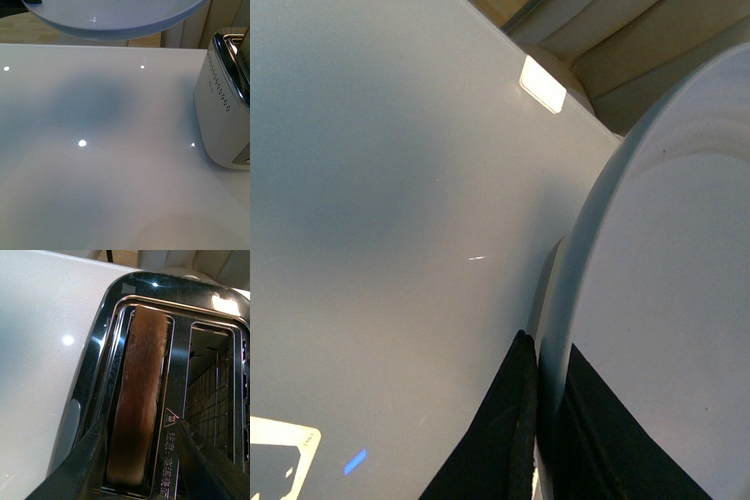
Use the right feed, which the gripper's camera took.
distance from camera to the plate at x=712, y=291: 14.8 cm
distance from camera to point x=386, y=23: 44.1 cm
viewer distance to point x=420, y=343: 40.9 cm
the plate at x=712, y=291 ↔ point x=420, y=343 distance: 31.3 cm
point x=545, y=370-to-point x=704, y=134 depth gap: 5.5 cm
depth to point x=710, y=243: 14.6 cm
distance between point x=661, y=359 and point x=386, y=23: 44.8 cm
